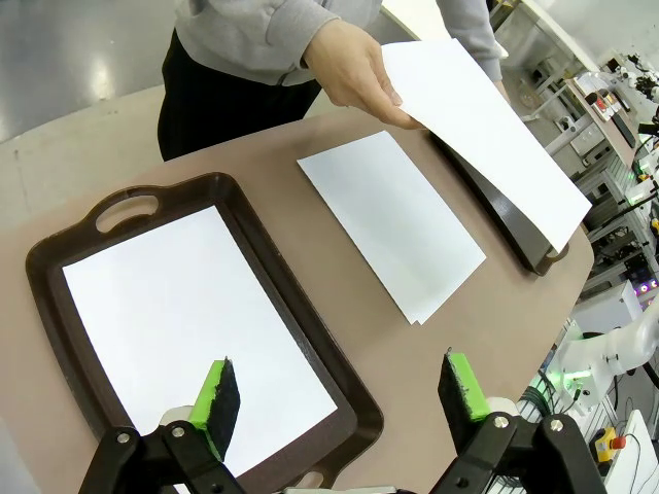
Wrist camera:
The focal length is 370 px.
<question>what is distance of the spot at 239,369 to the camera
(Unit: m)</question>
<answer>0.393</answer>
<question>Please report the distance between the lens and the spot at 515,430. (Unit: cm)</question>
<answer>8.6</answer>
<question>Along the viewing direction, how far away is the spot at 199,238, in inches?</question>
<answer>17.3</answer>
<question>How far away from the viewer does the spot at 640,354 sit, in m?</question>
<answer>0.596</answer>
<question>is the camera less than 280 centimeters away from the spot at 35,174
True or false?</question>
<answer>True</answer>
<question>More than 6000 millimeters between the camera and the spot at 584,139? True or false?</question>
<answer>False</answer>
